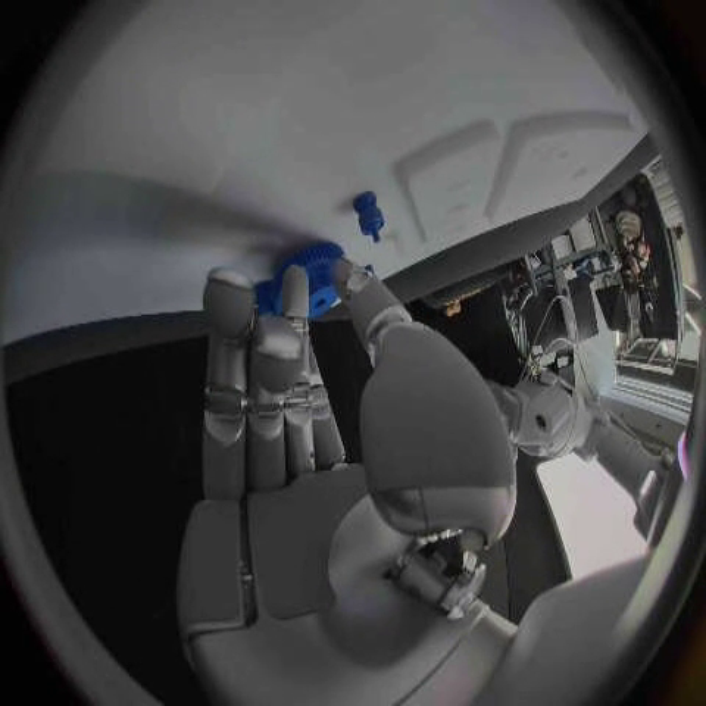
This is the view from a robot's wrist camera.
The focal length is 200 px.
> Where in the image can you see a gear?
x=368, y=215
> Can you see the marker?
no
